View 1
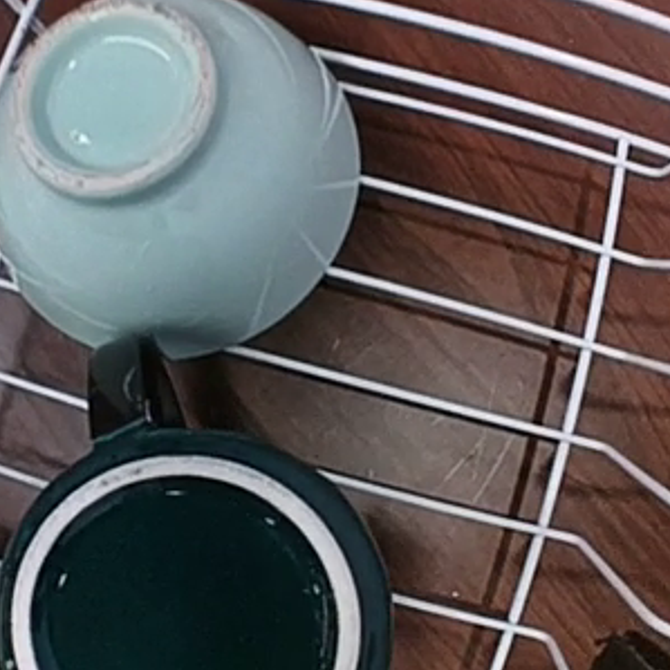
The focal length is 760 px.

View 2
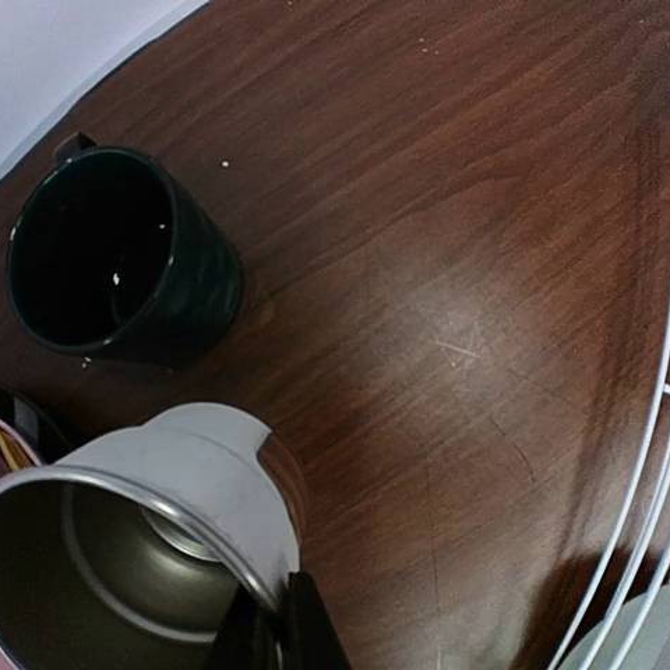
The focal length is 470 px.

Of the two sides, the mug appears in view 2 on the left.
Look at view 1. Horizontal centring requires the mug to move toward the right.
